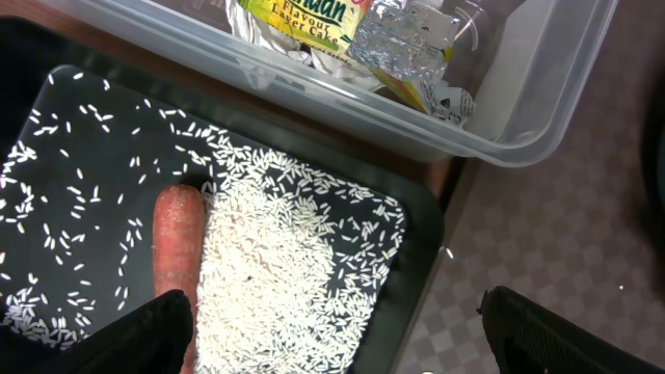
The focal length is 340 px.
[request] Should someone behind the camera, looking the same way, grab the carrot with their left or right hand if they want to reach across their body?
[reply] Right
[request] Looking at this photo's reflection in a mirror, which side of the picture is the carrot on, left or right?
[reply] Right
